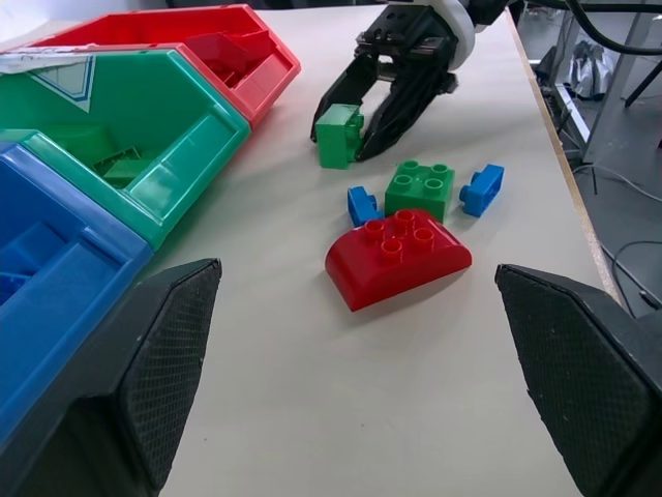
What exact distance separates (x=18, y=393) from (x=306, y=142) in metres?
0.251

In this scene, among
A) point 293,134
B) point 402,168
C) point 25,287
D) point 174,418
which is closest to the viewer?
point 174,418

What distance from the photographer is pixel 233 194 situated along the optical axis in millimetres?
284

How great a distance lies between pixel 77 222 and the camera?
0.571ft

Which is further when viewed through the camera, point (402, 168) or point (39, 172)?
point (402, 168)

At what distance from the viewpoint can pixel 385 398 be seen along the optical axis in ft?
0.534

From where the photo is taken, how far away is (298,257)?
231 millimetres

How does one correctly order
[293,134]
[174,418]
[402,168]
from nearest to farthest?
1. [174,418]
2. [402,168]
3. [293,134]

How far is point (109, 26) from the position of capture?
1.290 feet

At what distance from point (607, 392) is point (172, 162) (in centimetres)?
22.0

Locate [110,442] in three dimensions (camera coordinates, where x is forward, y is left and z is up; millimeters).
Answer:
(58, 31, -28)

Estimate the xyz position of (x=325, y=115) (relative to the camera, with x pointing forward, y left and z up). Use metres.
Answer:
(0.283, 0.003, 0.093)

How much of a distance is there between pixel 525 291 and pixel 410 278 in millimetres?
106

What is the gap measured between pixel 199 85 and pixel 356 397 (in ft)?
0.698

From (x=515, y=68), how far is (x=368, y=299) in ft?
1.104

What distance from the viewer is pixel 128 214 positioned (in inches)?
7.59

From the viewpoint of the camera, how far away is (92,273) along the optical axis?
0.170m

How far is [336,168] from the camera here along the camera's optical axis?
292 mm

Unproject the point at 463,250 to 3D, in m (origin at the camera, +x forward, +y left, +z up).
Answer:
(0.197, -0.065, 0.000)

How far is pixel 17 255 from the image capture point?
175mm

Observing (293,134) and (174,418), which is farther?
(293,134)

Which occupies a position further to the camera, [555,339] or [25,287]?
[25,287]

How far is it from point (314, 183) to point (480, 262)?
12.5 cm
